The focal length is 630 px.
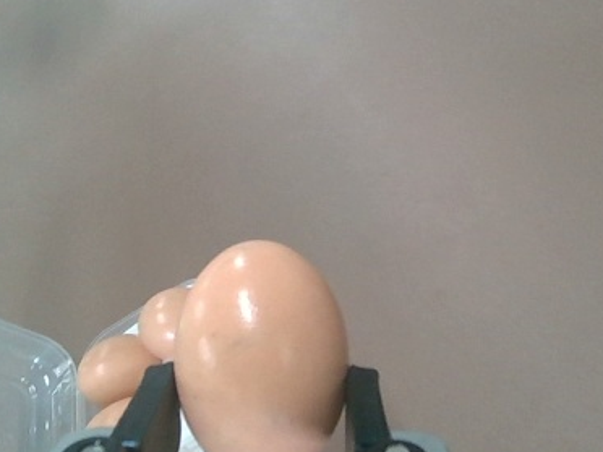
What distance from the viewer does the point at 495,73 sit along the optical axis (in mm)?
426

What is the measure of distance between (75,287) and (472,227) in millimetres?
305

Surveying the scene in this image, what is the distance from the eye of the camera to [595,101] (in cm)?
37.5

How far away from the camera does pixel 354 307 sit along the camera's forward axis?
1.196 ft

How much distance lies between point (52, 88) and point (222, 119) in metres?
0.315

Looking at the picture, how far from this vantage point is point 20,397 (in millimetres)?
361

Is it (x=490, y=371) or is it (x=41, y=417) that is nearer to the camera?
(x=490, y=371)

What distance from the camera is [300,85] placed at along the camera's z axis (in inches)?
20.51

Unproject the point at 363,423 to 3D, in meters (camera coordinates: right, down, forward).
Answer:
(0.013, 0.042, 0.136)

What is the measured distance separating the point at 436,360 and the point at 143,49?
52.3cm

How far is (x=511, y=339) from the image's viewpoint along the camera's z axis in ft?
1.023

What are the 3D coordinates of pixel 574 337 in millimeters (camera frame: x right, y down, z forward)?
(129, 53, 298)

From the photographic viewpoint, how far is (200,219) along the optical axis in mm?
473

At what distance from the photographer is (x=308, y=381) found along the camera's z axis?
0.144m

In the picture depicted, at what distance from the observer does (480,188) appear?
0.374 meters

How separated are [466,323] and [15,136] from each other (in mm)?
577

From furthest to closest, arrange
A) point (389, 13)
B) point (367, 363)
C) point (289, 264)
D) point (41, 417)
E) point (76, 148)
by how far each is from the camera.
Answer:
point (76, 148), point (389, 13), point (41, 417), point (367, 363), point (289, 264)

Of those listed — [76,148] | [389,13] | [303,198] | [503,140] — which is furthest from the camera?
[76,148]

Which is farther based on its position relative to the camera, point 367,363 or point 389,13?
point 389,13

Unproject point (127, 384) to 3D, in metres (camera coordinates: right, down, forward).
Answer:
(-0.092, 0.084, 0.339)

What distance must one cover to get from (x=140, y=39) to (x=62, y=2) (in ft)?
0.961

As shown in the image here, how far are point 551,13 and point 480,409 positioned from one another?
292mm

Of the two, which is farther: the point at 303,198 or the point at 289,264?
the point at 303,198
